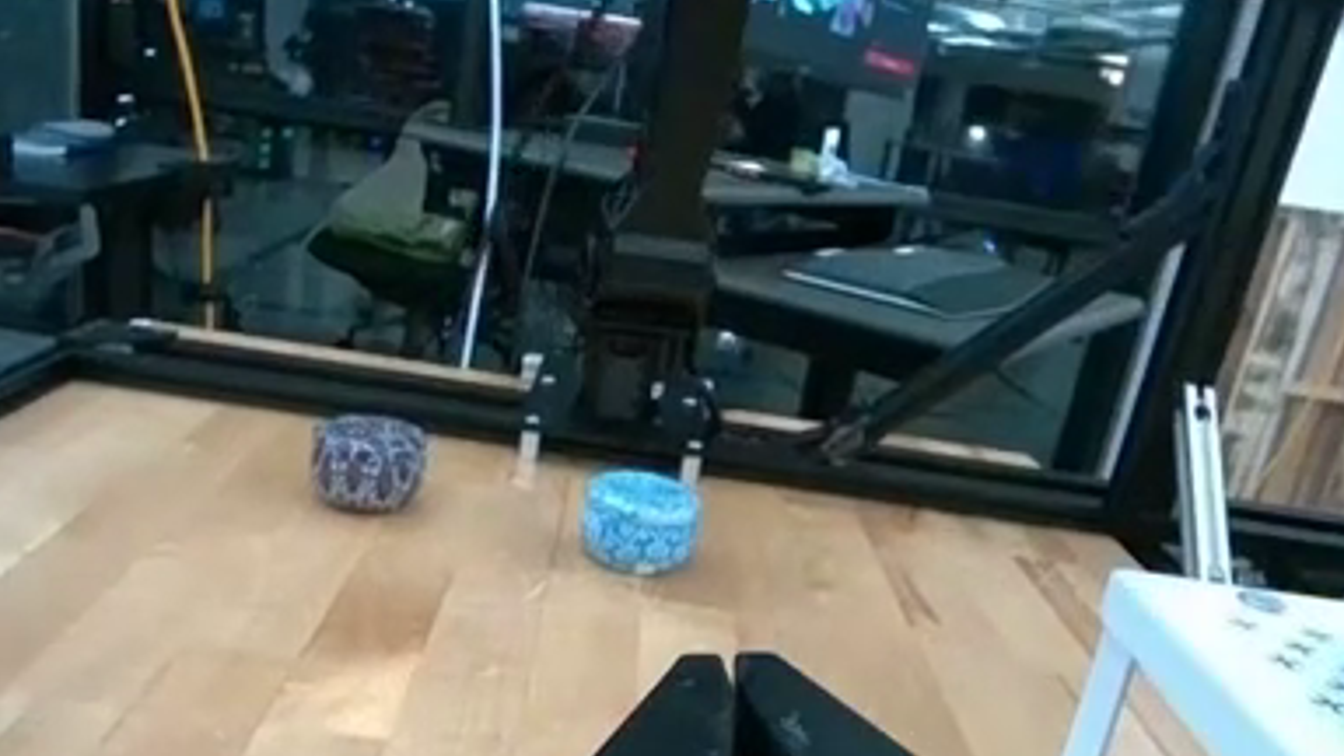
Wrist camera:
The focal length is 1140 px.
Input: For my lab report, what is the width of the blue holder at pixel (642, 509)? Give it in meters. Number only.
Output: 0.061
Input: From where this photo was taken, how far away is the blue holder at pixel (642, 509)? Give it in meters. Number only.
Output: 0.594
